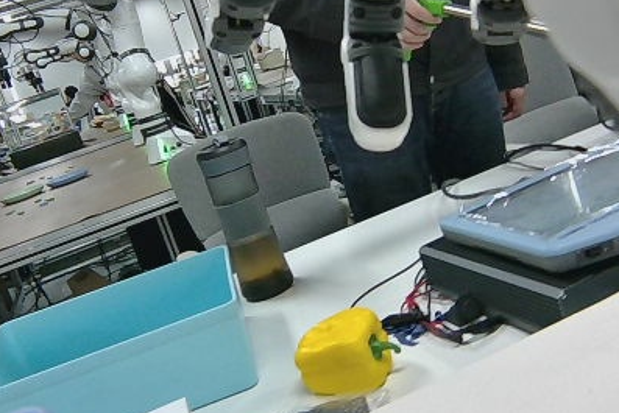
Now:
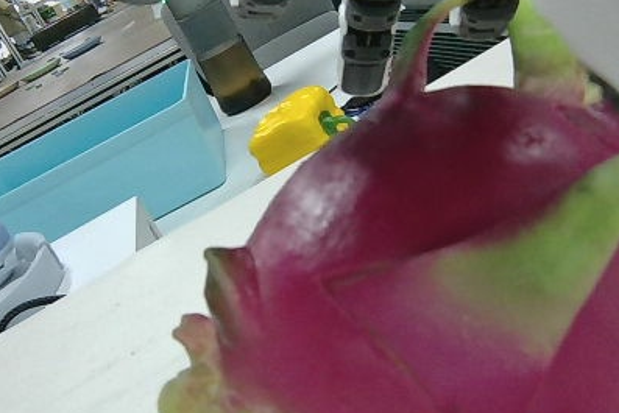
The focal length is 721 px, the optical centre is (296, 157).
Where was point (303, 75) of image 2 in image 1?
[326, 271]
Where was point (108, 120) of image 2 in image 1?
[135, 294]
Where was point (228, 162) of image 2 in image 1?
[258, 359]
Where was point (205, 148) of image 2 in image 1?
[244, 350]
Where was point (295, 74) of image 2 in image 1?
[317, 268]
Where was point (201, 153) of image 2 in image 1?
[241, 353]
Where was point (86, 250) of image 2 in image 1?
out of view
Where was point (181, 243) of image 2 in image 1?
out of view
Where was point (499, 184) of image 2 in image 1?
out of view
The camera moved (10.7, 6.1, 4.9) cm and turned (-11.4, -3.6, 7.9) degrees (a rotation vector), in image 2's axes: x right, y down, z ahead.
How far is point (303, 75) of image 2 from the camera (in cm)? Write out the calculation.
Same point in image 1: (326, 271)
Lens distortion: small
Corrected for the turn = (326, 271) rotated by (11.4, 3.6, -7.9) degrees = (376, 119)
Disparity in x = 376 − 303 = 73 px
Pixels from centre = 376 − 296 = 80 px
Depth = (focal length × move right − pixels from centre × move ahead) / disparity = (721 × 10.7 − 80 × 4.9) / 73 = (7714.7 − 392) / 73 = 7322.7 / 73 = 100.3 cm
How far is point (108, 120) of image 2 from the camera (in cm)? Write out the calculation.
Same point in image 1: (135, 294)
Lens distortion: small
Corrected for the turn = (135, 294) rotated by (11.4, 3.6, -7.9) degrees = (195, 166)
Disparity in x = 195 − 108 = 87 px
Pixels from centre = 195 − 296 = -101 px
Depth = (focal length × move right − pixels from centre × move ahead) / disparity = (721 × 10.7 − (-101) × 4.9) / 87 = (7714.7 − (-494.9)) / 87 = 8209.6 / 87 = 94.4 cm
